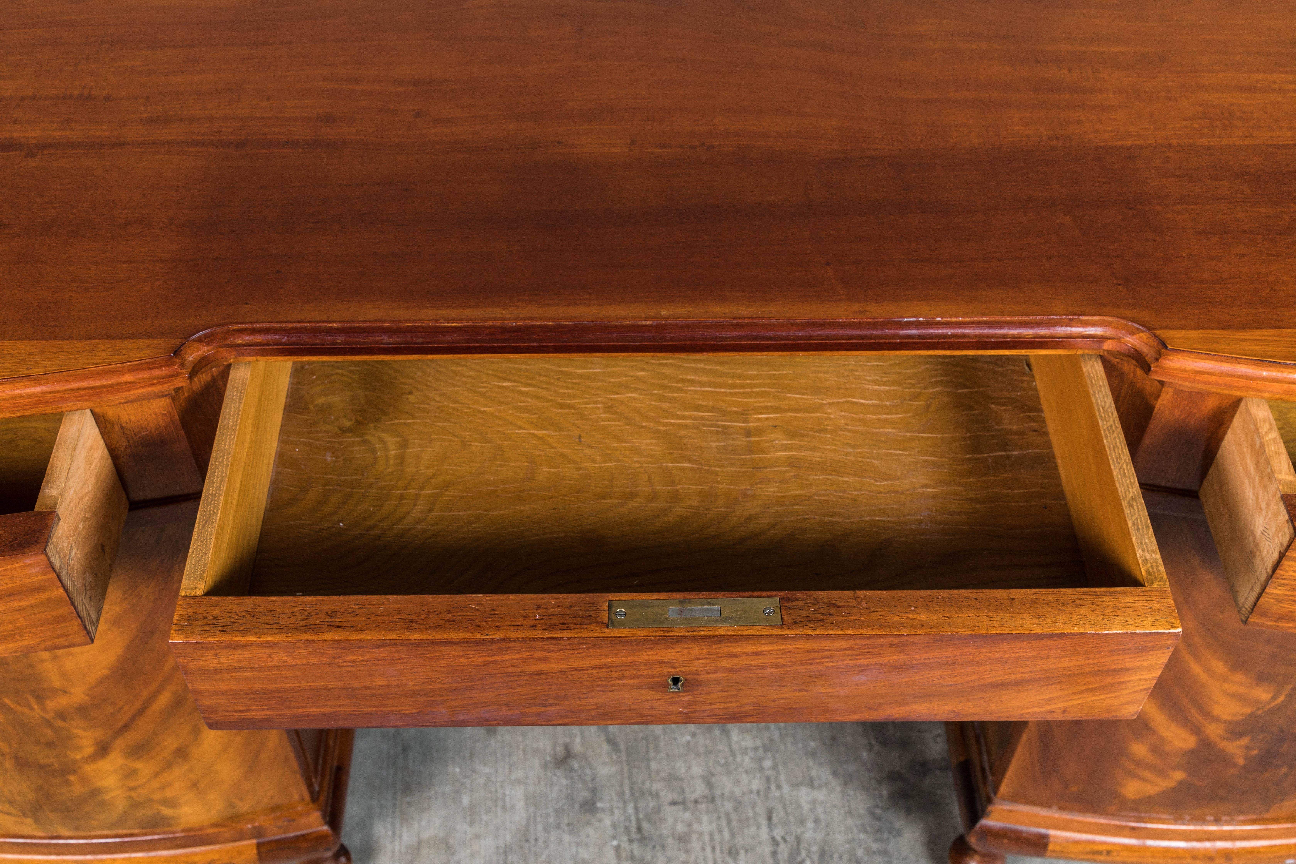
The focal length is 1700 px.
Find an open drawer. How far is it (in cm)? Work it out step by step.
Pixel: (677, 542)
Edges: (195, 549), (1151, 542)
Apparent span = √((1151 − 195)² + (549 − 542)²) = 956 px
Physical span ≈ 55.9 cm
Distance from the camera = focal length × physical span / apparent span = 1700 × 55.9 / 956 = 99.4 cm
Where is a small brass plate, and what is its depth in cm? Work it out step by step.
Pixel: (695, 612)
Edges: (608, 613), (782, 612)
Apparent span = √((782 − 608)² + (613 − 612)²) = 174 px
Physical span ≈ 8.8 cm
Distance from the camera = focal length × physical span / apparent span = 1700 × 8.8 / 174 = 86.0 cm
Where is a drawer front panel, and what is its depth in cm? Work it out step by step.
Pixel: (638, 666)
Edges: (179, 658), (1174, 643)
Apparent span = √((1174 − 179)² + (658 − 643)²) = 995 px
Physical span ≈ 50.5 cm
Distance from the camera = focal length × physical span / apparent span = 1700 × 50.5 / 995 = 86.3 cm
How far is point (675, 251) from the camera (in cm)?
93.3
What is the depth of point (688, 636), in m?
0.854
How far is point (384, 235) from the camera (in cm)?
93.7
